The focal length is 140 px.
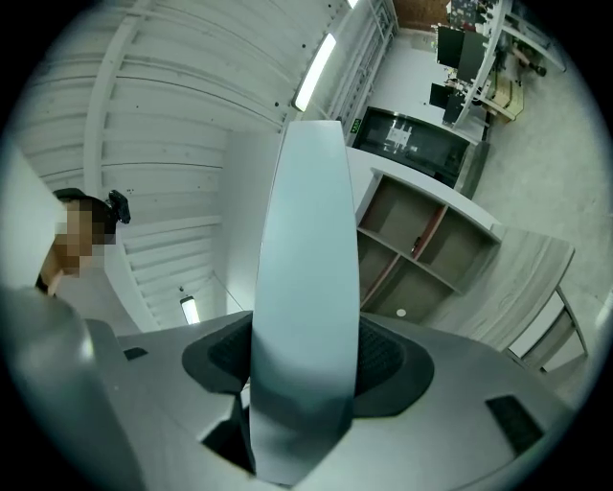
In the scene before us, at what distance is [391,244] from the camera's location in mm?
589

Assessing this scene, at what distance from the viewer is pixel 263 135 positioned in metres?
0.987

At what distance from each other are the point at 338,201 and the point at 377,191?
0.672m

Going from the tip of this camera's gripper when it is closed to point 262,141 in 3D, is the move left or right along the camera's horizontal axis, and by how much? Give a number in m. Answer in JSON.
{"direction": "left", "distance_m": 0.350}

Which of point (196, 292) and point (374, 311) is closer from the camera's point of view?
point (374, 311)

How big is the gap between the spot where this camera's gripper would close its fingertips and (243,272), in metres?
1.573

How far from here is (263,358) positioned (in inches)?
2.68

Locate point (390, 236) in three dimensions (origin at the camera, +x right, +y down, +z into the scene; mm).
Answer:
(410, -34, 655)

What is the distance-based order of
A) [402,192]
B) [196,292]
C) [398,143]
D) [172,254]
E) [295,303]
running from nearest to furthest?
[295,303], [402,192], [172,254], [196,292], [398,143]

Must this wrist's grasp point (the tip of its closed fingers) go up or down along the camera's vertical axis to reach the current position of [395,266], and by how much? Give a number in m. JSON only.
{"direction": "down", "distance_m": 0.059}

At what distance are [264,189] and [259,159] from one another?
0.268 m

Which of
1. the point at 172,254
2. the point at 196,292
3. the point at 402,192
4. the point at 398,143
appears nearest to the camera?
the point at 402,192

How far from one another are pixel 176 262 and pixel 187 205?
765 millimetres

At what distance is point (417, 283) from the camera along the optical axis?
60.4 centimetres

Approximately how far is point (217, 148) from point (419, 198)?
1.821 meters

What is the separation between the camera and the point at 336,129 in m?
0.117

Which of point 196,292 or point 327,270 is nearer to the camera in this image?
point 327,270

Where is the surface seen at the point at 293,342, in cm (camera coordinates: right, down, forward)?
(-0.8, 5.6, 7.2)

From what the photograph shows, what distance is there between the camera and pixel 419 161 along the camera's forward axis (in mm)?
2299

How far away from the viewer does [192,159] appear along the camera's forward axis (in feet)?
3.632

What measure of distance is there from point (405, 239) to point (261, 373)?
0.750 meters

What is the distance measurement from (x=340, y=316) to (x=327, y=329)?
0.41 inches

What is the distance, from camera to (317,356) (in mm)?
68

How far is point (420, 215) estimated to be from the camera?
1.839ft

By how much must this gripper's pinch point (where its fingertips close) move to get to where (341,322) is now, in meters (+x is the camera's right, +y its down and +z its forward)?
(0.027, -0.008, -0.031)

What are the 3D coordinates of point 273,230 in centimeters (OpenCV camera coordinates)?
(-2.2, -0.8, 9.3)

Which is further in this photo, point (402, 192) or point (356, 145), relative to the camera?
point (356, 145)
